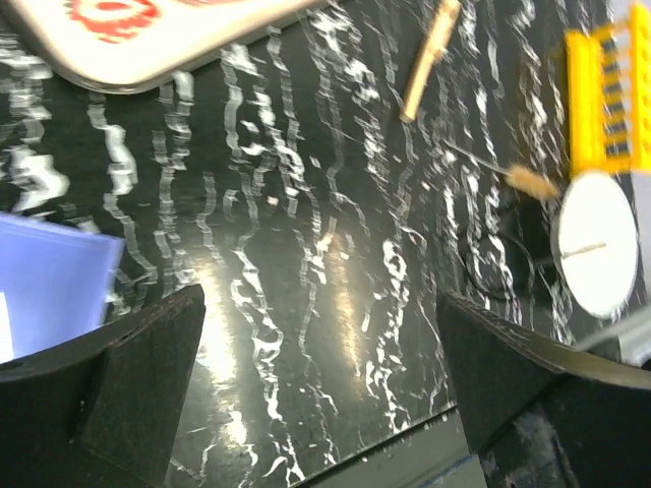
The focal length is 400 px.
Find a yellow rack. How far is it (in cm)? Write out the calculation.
Position in the image: (608, 75)
Edges: (608, 24), (613, 173)
Size in the image = sqrt((613 - 608)**2 + (173 - 24)**2) = 149 px
Physical size ~ 22.5 cm
Depth = focal length * physical size / size in the image = 400 * 22.5 / 149 = 60.4 cm
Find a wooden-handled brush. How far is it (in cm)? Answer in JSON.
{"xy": [432, 51], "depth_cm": 45.0}
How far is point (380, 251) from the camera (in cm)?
41.6
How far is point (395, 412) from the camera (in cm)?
41.9
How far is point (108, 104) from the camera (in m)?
0.29
